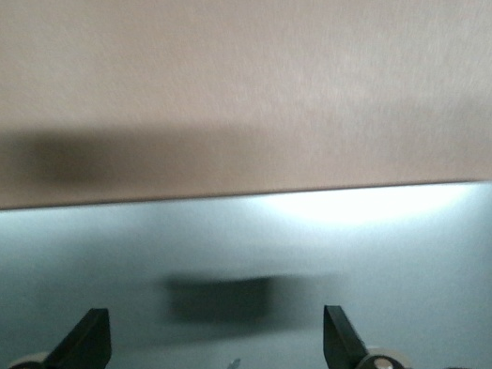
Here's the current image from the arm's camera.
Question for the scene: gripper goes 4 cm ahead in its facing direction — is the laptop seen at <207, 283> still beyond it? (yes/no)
No.
